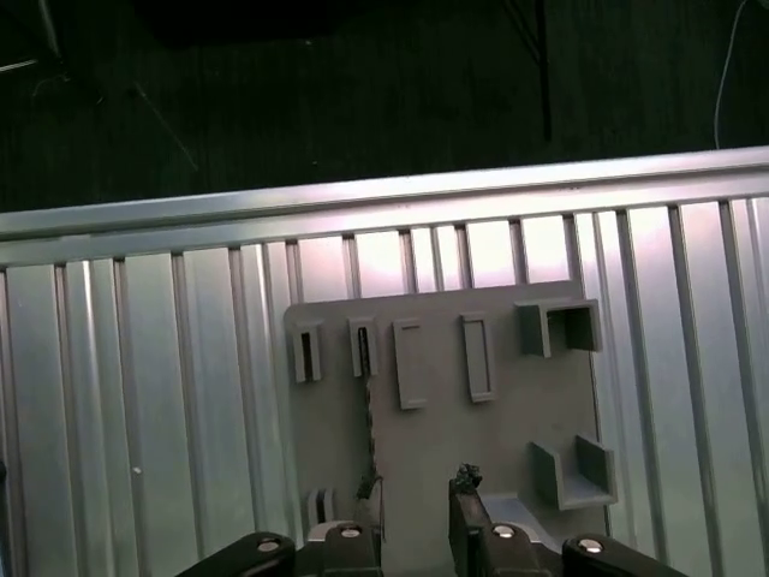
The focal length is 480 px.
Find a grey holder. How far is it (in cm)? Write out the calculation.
Position in the image: (580, 486)
Edge pixels: (535, 477), (613, 467)
Apparent size = √((613 - 535)² + (477 - 467)²) = 79 px
Actual size ≈ 5.0 cm
Distance = focal length × actual size / apparent size = 480 × 5.0 / 79 = 30.4 cm
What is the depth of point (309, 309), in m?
0.324
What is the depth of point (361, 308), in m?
0.325
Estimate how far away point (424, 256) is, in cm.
33.5
